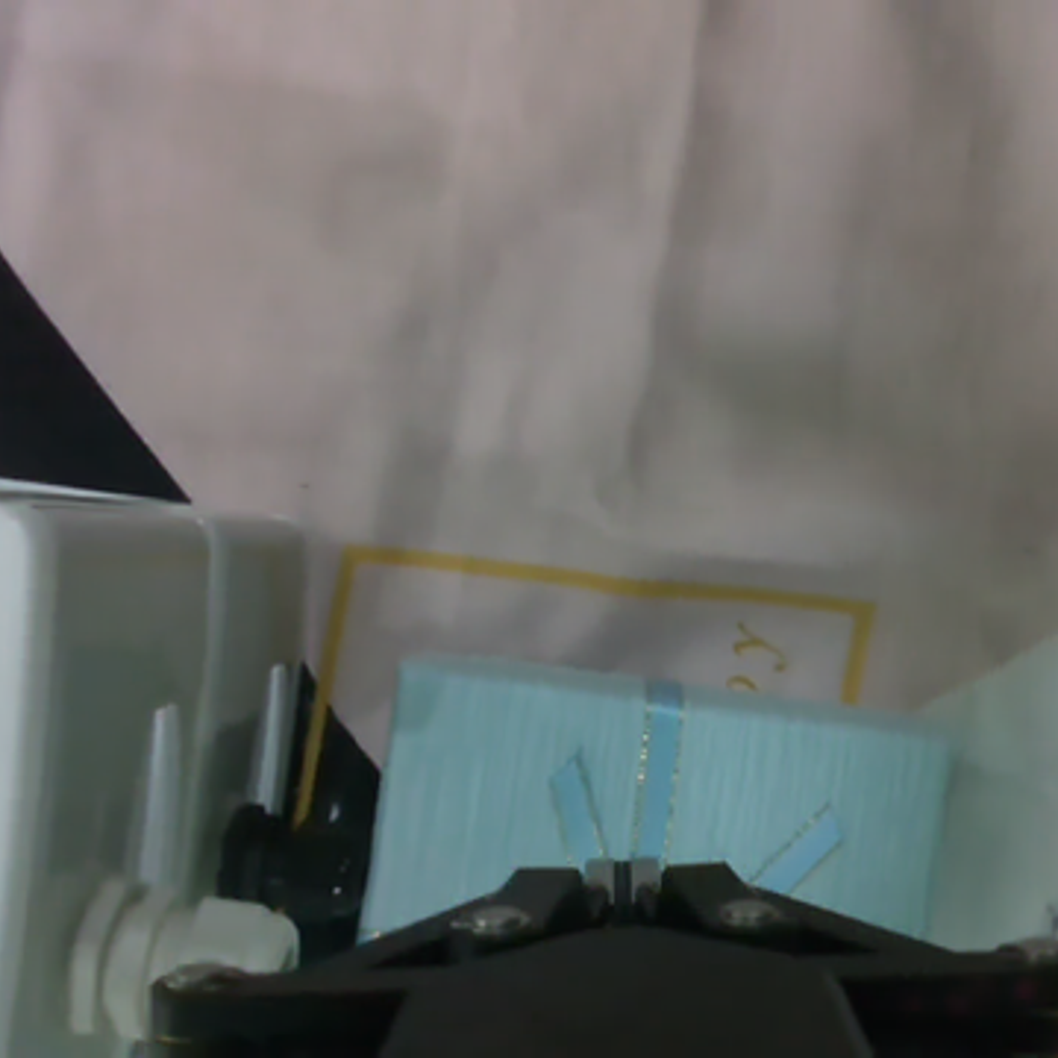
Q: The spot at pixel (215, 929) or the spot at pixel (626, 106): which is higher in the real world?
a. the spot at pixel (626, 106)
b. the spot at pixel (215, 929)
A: b.
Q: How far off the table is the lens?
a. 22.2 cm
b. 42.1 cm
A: b.
